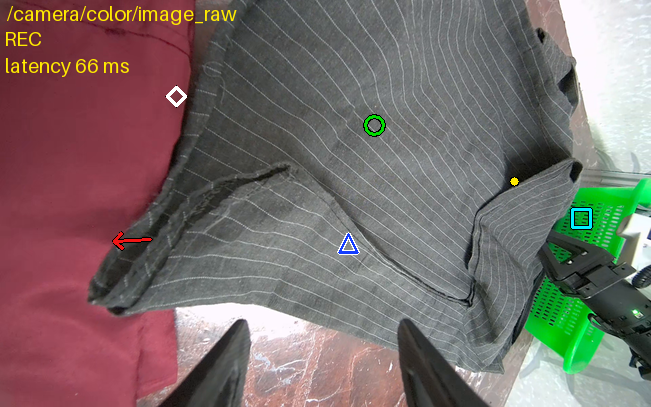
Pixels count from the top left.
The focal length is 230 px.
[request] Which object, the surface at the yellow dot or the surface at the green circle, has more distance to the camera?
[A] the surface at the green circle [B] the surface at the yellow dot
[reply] [B] the surface at the yellow dot
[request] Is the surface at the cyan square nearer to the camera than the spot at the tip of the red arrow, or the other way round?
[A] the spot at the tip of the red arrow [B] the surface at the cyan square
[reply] [A] the spot at the tip of the red arrow
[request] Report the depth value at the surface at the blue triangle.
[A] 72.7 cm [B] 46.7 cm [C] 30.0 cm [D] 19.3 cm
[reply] [D] 19.3 cm
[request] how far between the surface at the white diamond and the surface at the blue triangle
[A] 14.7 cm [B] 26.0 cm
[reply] [A] 14.7 cm
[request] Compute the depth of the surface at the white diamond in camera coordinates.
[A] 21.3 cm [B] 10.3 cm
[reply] [B] 10.3 cm
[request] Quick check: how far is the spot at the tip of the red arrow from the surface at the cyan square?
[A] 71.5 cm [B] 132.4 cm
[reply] [A] 71.5 cm
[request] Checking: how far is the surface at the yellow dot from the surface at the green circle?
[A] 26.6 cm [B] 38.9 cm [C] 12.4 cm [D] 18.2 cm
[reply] [A] 26.6 cm
